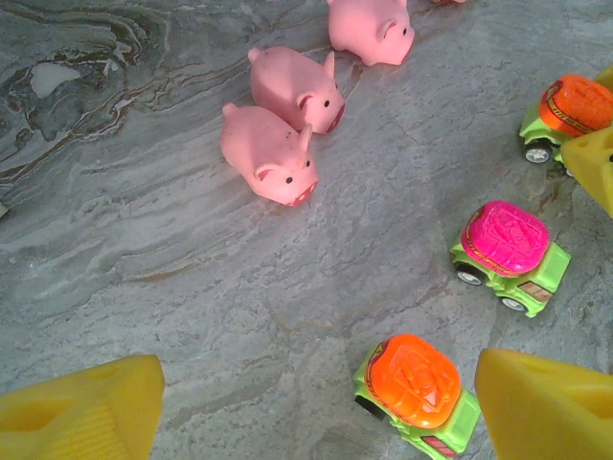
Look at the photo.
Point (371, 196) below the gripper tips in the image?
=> No.
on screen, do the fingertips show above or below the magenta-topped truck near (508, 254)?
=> In the picture, the fingertips are below the magenta-topped truck near (508, 254).
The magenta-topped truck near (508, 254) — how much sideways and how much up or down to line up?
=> Jog 7 cm to the right and 0 cm up.
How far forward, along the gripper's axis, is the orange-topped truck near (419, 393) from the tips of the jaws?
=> Estimated 2 cm.
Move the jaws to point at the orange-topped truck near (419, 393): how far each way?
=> Move 3 cm to the right and 3 cm down to align with the orange-topped truck near (419, 393).
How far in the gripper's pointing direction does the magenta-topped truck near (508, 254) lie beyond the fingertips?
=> 6 cm along the approach axis.
